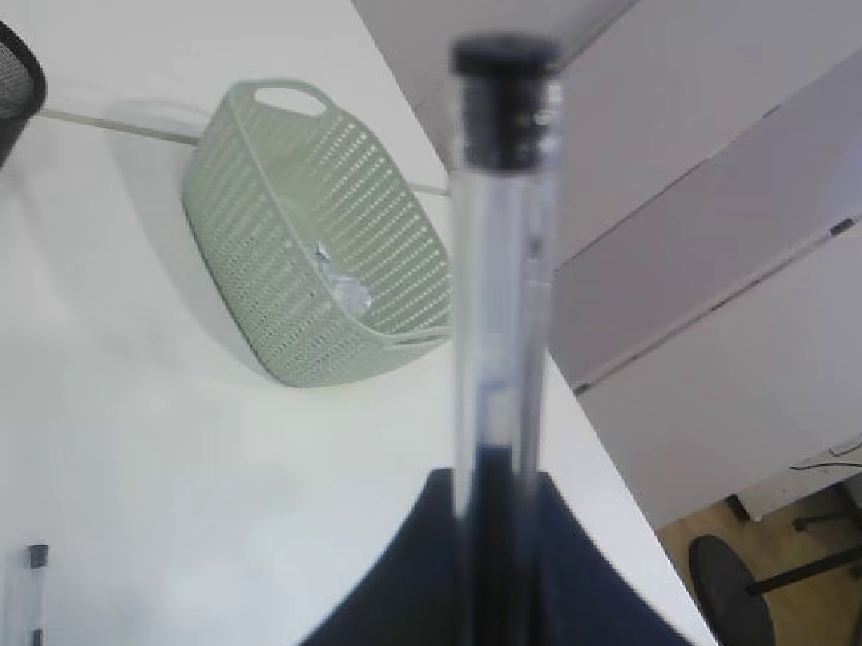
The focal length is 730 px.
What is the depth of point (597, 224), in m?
1.966
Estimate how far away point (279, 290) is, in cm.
45.6
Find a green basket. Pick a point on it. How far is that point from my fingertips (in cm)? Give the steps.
Where the fingertips would meet: pixel (491, 525), depth ≈ 12.0 cm
Green basket: pixel (329, 185), depth ≈ 60.2 cm
Ahead = object depth − fingertip depth = 60.2 − 12.0 = 48.2 cm
Right of the fingertips ≈ -12.4 cm
Down from the fingertips ≈ -15.3 cm
Distance = √(ahead² + right² + down²) = √(48.2² + (-12.4)² + (-15.3)²) = 52.1 cm
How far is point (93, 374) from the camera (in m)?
0.402
